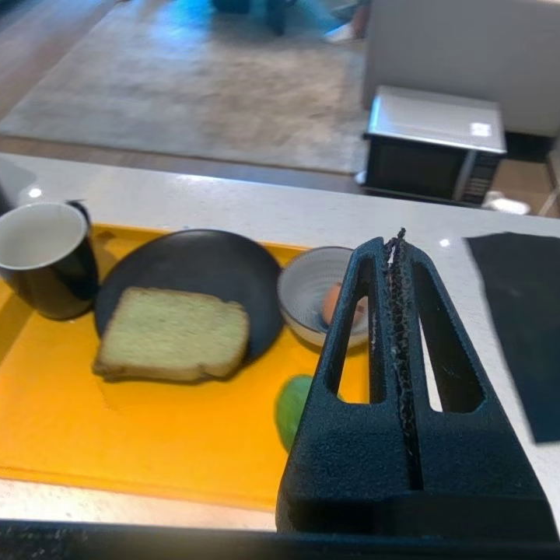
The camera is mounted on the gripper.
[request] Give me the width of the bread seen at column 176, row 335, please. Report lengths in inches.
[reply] 5.3in.
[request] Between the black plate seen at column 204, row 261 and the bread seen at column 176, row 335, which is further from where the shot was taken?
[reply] The black plate.
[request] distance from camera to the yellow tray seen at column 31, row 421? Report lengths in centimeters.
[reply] 45.3cm.
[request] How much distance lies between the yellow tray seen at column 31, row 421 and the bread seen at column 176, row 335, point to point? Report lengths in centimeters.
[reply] 14.7cm.
